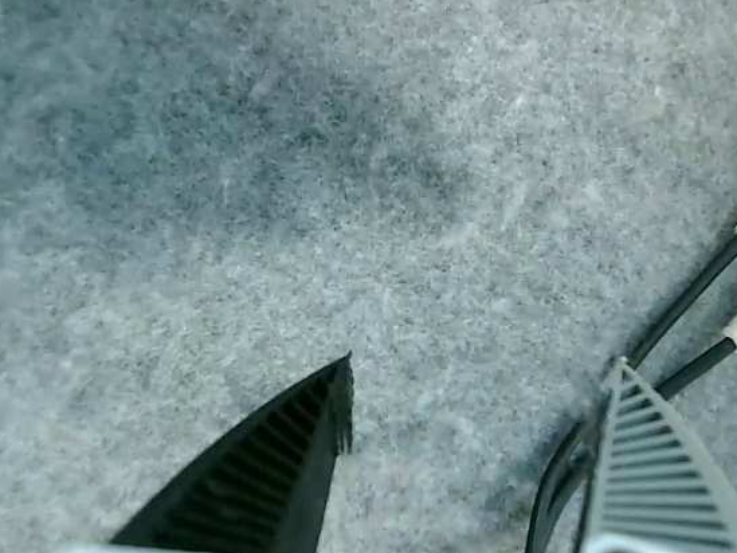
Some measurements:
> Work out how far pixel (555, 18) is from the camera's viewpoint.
240 millimeters, roughly.
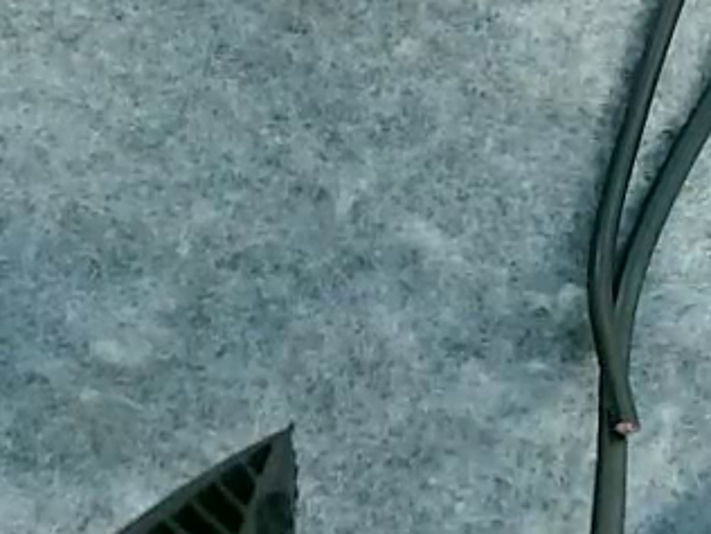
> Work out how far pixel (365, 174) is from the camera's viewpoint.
253 millimeters, roughly.
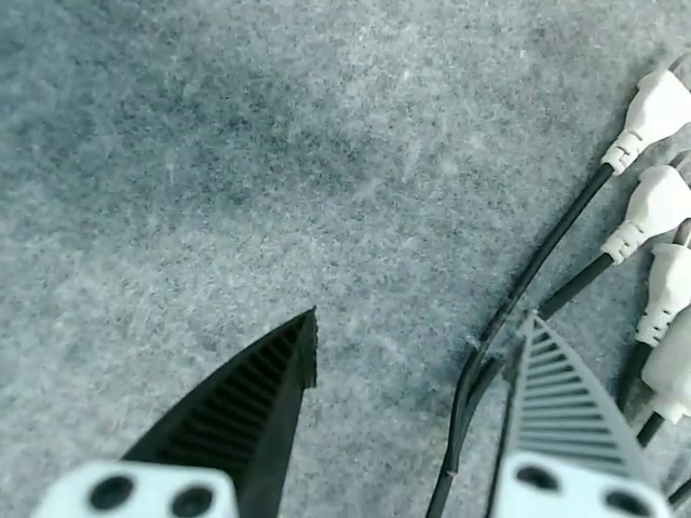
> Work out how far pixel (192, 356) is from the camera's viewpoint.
199 millimeters, roughly.
